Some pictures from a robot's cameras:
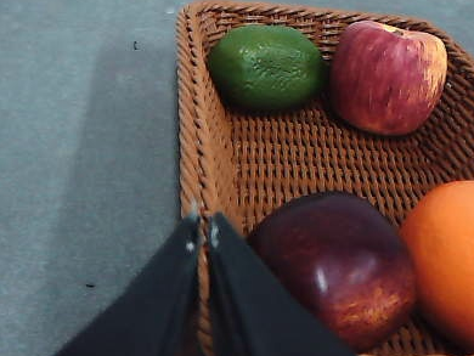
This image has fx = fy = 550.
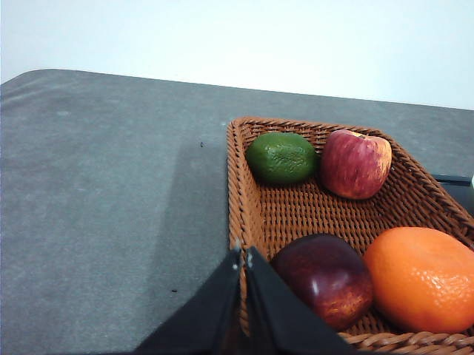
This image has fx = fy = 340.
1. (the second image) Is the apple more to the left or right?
right
